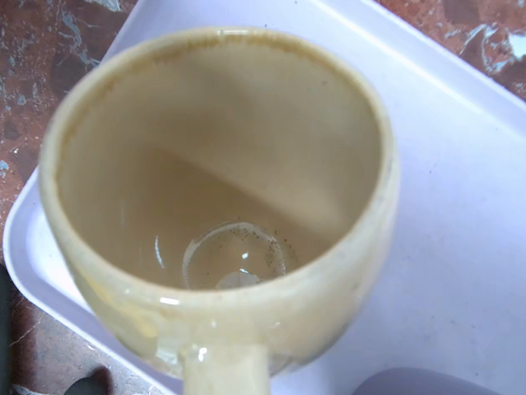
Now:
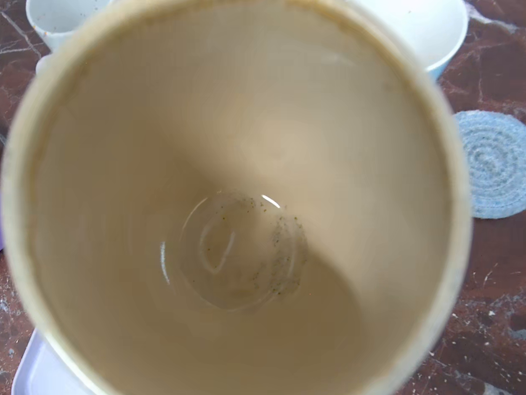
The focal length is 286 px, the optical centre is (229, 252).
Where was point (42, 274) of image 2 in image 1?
moved
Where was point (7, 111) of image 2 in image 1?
out of view
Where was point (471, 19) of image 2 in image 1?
out of view
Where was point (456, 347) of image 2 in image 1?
out of view
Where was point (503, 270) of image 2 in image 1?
out of view
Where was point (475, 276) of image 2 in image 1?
out of view
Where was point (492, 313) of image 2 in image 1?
out of view
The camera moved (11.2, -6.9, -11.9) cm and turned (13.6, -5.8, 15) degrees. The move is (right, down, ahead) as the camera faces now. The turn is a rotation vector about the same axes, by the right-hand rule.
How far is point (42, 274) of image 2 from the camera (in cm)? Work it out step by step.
Same point in image 1: it moved, so can't triangulate
Estimated depth ≈ 5.3 cm
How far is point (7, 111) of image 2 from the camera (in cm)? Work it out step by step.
Same point in image 1: out of view, so can't triangulate
Estimated depth ≈ 37.4 cm
